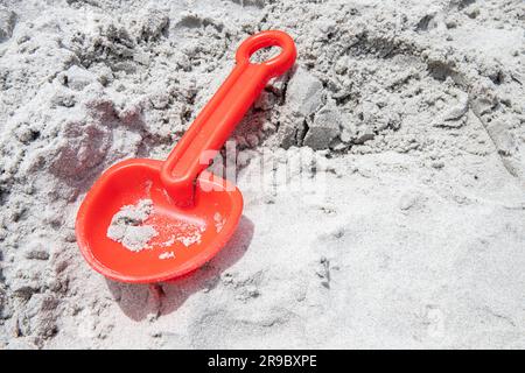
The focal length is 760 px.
**how far the spot at x=19, y=97 from the shovel handle loop grip at pixel x=224, y=112
Use inches.**
6.0 inches.

**In this picture, how far from the camera is the shovel scoop? Use inches.**
21.6 inches.

**Camera-to-shovel handle loop grip range? Use inches.**
22.3 inches.

